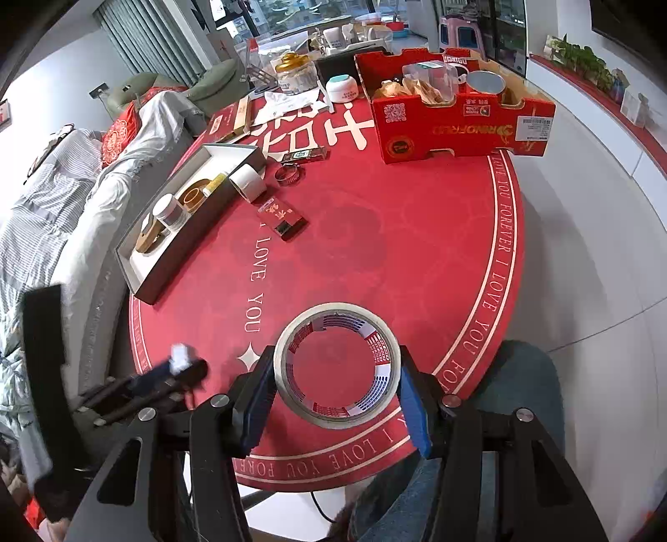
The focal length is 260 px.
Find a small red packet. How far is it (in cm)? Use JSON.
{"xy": [284, 219], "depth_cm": 27.9}
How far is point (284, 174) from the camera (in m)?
0.34
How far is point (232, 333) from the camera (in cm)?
24.3
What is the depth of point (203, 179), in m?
0.38
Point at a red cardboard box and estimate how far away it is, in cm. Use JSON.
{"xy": [459, 121], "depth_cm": 22.5}
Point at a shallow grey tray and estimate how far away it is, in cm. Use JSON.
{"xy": [150, 288], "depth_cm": 29.1}
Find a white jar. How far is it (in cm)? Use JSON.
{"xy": [169, 214], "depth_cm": 28.4}
